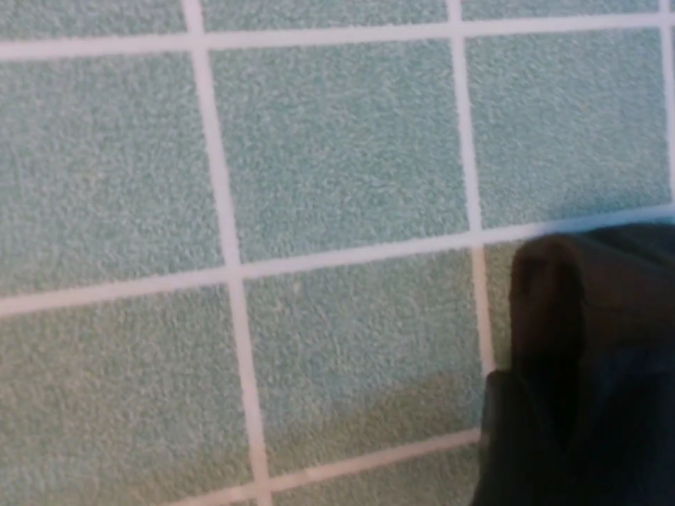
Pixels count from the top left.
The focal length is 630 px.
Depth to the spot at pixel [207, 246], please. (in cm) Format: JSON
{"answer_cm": 11.2}

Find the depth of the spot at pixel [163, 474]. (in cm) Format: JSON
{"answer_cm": 11.4}

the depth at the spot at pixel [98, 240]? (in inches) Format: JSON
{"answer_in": 4.2}

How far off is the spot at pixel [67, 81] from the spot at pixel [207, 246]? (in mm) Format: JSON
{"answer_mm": 34}

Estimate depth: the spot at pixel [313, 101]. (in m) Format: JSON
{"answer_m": 0.114}

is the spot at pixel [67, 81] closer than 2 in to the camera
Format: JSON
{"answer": false}

